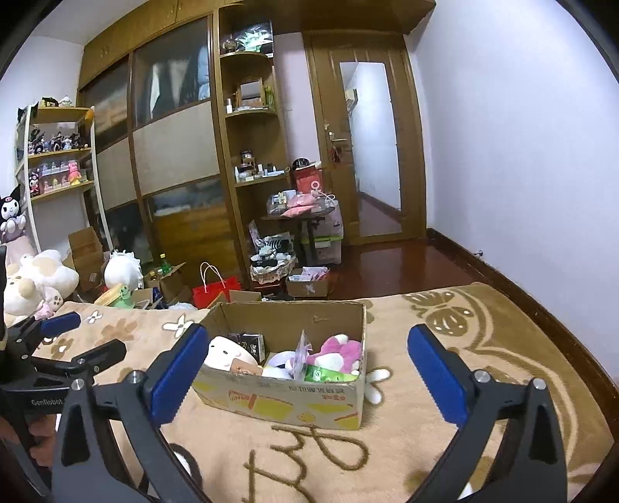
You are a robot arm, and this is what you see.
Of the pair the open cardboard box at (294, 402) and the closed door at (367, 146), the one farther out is the closed door.
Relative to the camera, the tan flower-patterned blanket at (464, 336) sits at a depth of 0.34 metres.
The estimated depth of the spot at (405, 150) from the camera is 1.79 metres.
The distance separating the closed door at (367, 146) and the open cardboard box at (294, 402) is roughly 2.01 metres.
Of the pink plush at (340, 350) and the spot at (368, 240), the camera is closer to the pink plush at (340, 350).
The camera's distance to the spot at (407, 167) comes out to 1.84 metres.
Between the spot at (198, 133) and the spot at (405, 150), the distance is 1.62 metres.
